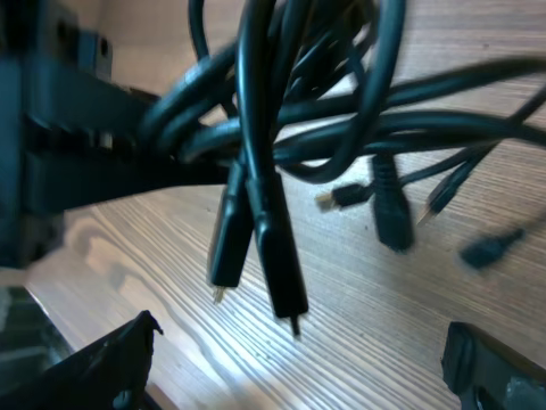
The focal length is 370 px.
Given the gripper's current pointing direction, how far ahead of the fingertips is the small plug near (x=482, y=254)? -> 17.1 cm.
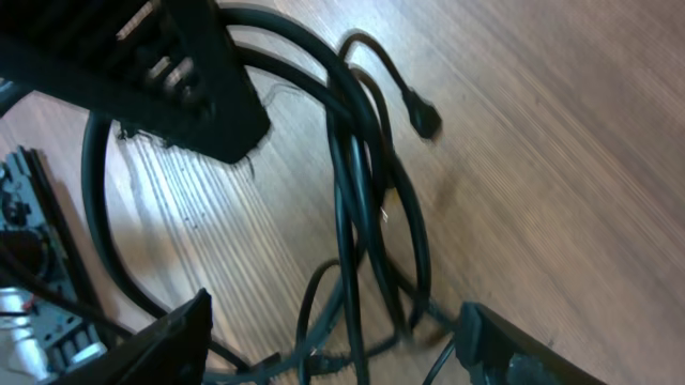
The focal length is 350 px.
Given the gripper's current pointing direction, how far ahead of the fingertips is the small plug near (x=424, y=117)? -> 25.5 cm.
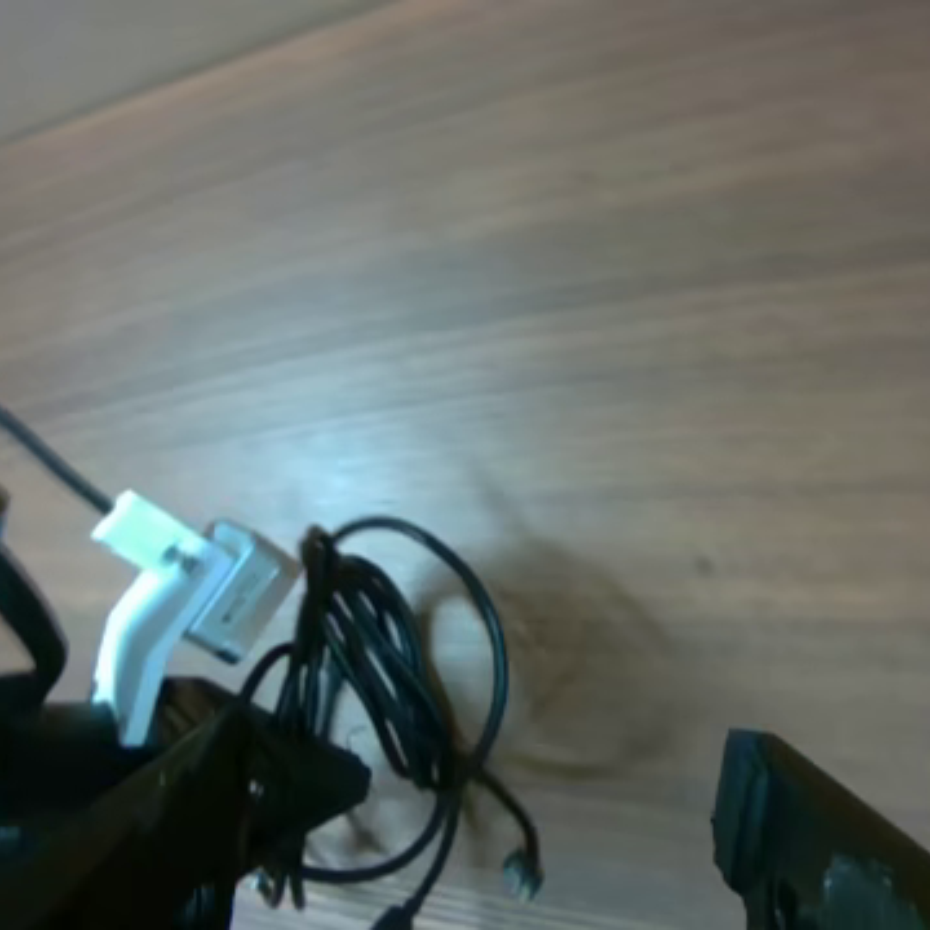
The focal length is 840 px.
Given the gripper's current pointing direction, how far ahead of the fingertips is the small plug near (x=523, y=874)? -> 19.3 cm.
